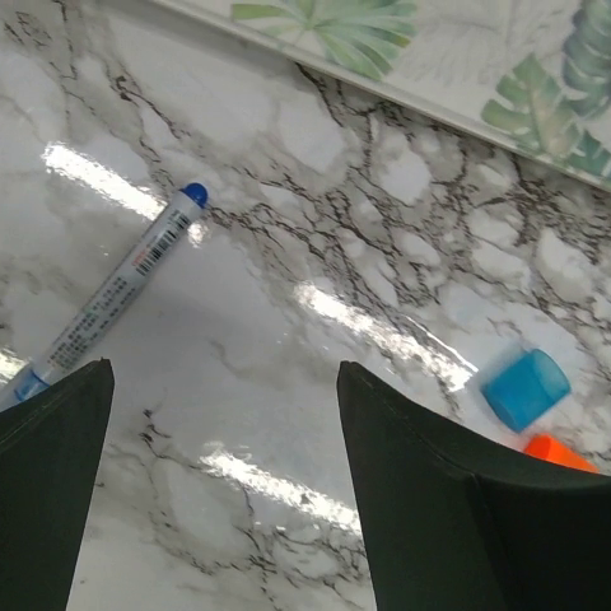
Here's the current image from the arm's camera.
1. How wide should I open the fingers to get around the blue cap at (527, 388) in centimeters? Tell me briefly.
Looks like 3.3 cm.
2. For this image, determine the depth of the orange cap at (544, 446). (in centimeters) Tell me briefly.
Maybe 22.7 cm.
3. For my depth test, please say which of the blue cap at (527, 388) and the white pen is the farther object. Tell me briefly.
It would be the blue cap.
